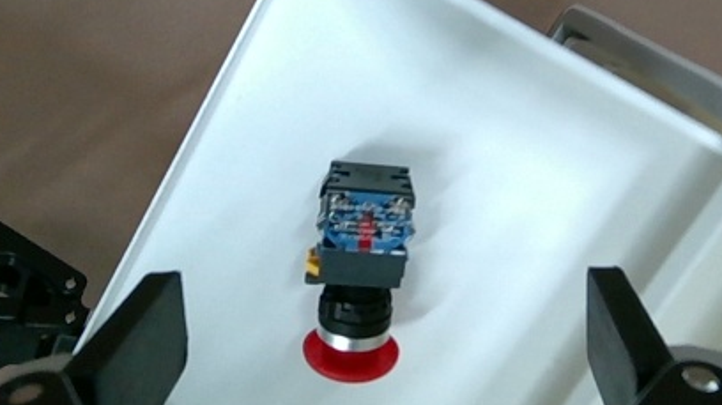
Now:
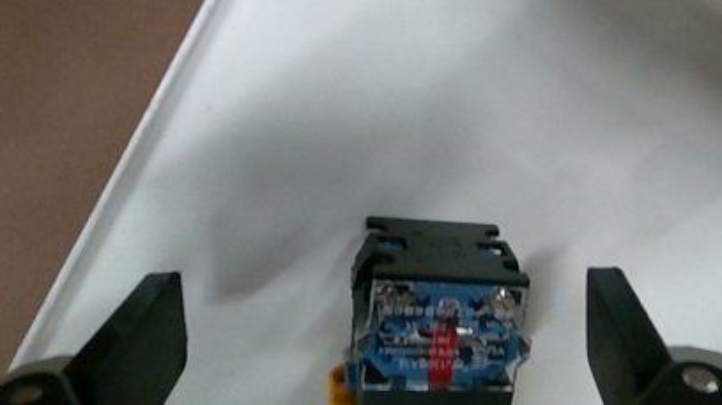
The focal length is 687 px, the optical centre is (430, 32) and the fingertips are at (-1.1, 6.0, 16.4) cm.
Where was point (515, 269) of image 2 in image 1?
[409, 188]
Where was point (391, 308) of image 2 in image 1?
[336, 206]
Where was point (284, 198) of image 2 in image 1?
[284, 152]
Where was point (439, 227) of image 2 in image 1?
[372, 167]
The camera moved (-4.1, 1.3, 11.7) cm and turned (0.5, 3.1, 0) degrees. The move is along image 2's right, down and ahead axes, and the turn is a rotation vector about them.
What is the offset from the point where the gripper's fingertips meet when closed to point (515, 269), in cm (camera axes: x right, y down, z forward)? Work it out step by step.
In image 1: (409, 188)
Lens distortion: small
With the camera's turn undone = (409, 188) rotated by (-0.5, -3.1, 0) degrees = (372, 195)
Parallax in x = 372 - 515 = -143 px
Pixels from centre = 372 - 430 = -58 px
Depth = (focal length * move right - pixels from centre * move ahead) / parallax = (687 * (-4.1) - (-58) * 11.7) / (-143) = (-2816.7 - (-678.6)) / (-143) = -2138.1 / (-143) = 15.0 cm
Right of the camera = (x - centre x) * depth / focal length = (515 - 430) * 15.0 / 687 = 1.9 cm
Down from the camera = (y - centre y) * depth / focal length = (269 - 32) * 15.0 / 687 = 5.2 cm
Offset = (right, down, depth) - fingertips = (1.9, 5.2, 15.0) - (-1.1, 6.0, 16.4) = (3.0, -0.8, -1.4) cm
Between the fingers? maybe
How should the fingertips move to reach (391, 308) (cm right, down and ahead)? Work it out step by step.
In image 1: (336, 206)
Lens distortion: small
With the camera's turn undone = (336, 206) rotated by (-0.5, -3.1, 0) degrees = (298, 214)
Parallax in y = 214 - 308 = -94 px
Pixels from centre = 214 - 32 = 182 px
Depth = (focal length * move down - pixels from centre * move ahead) / parallax = (687 * 1.3 - 182 * 11.7) / (-94) = (893.1 - 2129.4) / (-94) = -1236.3 / (-94) = 13.2 cm
Right of the camera = (x - centre x) * depth / focal length = (391 - 430) * 13.2 / 687 = -0.7 cm
Down from the camera = (y - centre y) * depth / focal length = (308 - 32) * 13.2 / 687 = 5.3 cm
Offset = (right, down, depth) - fingertips = (-0.7, 5.3, 13.2) - (-1.1, 6.0, 16.4) = (0.4, -0.7, -3.2) cm
Between the fingers? maybe
